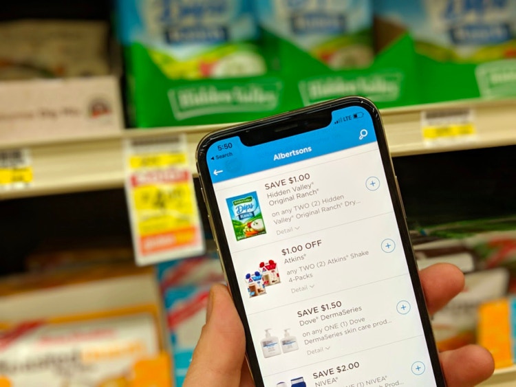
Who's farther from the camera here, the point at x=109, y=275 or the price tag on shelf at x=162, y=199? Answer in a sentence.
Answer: The point at x=109, y=275 is further.
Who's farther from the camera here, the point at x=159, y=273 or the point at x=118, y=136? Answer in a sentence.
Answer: The point at x=159, y=273 is further.
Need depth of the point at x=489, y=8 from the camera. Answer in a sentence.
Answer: Its depth is about 36.4 inches.
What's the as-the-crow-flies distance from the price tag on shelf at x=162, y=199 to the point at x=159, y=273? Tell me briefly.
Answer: 7.1 inches
